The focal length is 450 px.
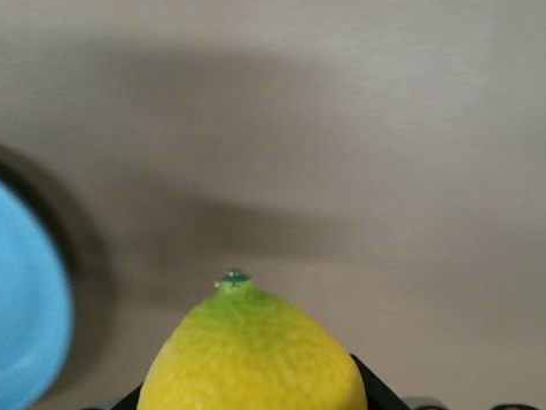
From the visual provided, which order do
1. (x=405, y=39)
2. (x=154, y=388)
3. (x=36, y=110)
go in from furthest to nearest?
(x=36, y=110)
(x=405, y=39)
(x=154, y=388)

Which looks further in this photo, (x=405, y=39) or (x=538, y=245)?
(x=538, y=245)

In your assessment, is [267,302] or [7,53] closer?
[267,302]

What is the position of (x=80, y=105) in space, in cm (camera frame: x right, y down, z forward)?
(-11.3, -5.9, 26.6)

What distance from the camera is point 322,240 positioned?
28.1 cm

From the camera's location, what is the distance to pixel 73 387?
1.062ft

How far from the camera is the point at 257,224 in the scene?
11.05 inches

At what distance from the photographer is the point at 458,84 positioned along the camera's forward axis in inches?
9.83

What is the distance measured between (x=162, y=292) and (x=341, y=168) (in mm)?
143

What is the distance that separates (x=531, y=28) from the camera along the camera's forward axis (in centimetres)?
23.9

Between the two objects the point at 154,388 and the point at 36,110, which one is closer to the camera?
the point at 154,388

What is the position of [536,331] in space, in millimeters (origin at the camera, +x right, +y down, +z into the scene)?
(179, 86, 291)

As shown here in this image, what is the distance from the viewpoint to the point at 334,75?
9.95 inches

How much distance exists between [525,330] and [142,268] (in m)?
0.260

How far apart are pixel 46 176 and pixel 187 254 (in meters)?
0.098

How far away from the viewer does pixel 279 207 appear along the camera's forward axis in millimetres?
277

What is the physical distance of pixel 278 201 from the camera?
27.6cm

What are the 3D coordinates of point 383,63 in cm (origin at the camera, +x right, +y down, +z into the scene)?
(6.3, -8.1, 24.9)

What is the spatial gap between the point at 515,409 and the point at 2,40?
29.9 cm

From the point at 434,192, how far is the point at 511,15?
0.108m

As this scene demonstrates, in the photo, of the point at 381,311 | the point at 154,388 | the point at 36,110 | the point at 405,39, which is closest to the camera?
the point at 154,388

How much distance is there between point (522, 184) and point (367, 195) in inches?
3.76

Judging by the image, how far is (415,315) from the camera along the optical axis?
0.293 m
